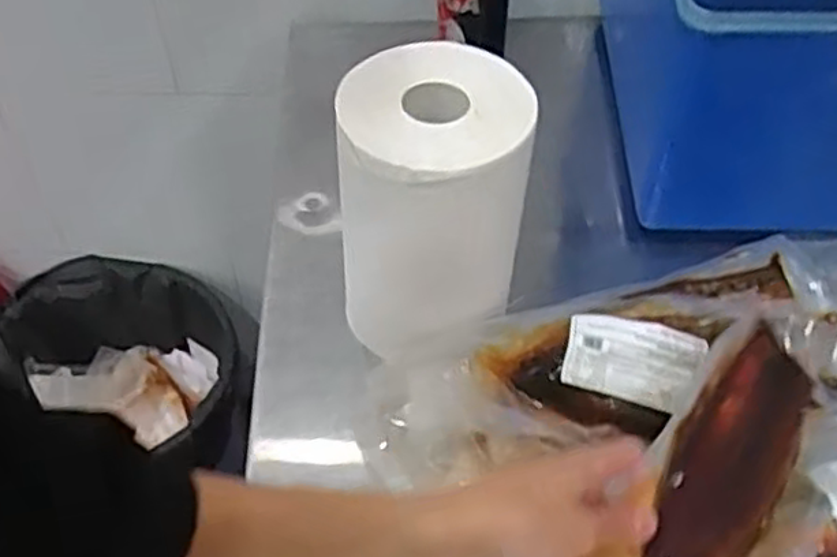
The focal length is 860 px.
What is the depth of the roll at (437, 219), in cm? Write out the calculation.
Opposite edges: (433, 39), (447, 337)
True span: about 20.9 cm
Span in pixels = sqrt((447 - 433)^2 + (337 - 39)^2) = 298 px
Depth = focal length * true span / span in pixels = 860 * 20.9 / 298 = 60.3 cm
